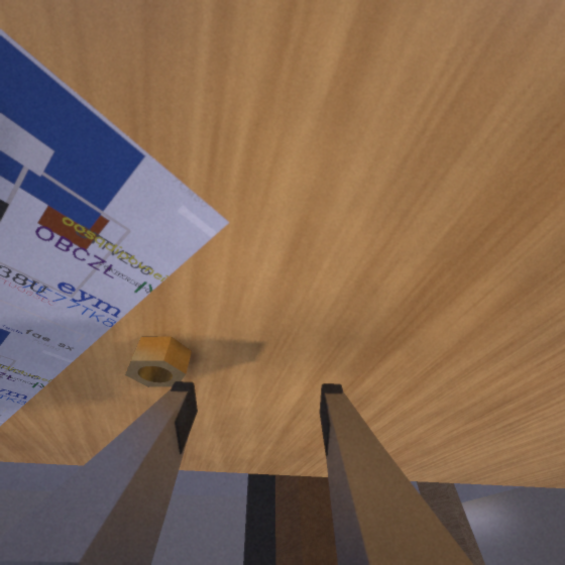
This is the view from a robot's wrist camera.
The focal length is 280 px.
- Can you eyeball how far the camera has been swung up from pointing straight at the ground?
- 43 degrees
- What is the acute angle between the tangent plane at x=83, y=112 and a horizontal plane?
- 0 degrees
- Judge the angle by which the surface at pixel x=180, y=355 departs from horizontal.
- 90 degrees
